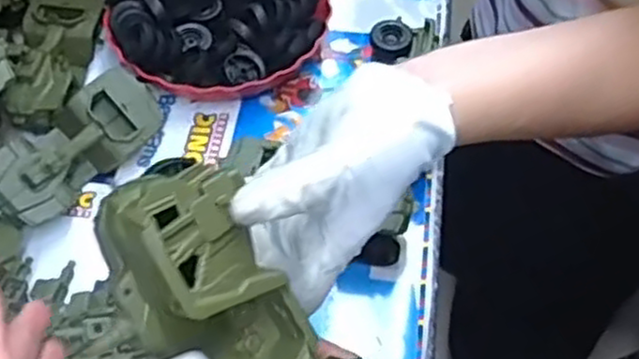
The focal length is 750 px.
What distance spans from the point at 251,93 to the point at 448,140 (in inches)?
18.73

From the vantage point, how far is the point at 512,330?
1369mm

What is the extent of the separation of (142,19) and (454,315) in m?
0.812

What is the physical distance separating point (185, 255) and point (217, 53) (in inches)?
20.30

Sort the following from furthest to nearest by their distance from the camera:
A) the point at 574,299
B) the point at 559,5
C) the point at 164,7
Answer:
the point at 574,299 → the point at 164,7 → the point at 559,5

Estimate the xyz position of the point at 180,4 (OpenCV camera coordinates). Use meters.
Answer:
(-0.148, -0.187, 0.799)

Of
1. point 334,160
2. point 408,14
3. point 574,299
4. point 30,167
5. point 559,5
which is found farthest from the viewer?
point 574,299

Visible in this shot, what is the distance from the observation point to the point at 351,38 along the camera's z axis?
2.851ft

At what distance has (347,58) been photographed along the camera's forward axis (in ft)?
2.805

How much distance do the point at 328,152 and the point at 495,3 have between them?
473 millimetres

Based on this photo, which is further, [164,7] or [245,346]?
[164,7]

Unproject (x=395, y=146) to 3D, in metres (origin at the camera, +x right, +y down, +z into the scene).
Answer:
(0.036, -0.015, 0.353)

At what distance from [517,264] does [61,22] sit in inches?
36.79

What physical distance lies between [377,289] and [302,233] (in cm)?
32.8

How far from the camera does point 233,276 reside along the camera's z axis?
0.330m

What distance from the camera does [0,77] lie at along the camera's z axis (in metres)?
0.680

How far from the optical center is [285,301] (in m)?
0.338

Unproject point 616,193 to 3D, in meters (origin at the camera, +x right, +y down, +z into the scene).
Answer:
(0.534, 0.025, 1.353)

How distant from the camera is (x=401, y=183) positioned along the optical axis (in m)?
0.358

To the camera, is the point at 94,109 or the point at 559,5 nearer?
the point at 559,5

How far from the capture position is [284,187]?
32.2cm

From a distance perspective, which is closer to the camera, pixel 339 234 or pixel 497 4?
pixel 339 234

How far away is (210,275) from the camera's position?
32.5 centimetres
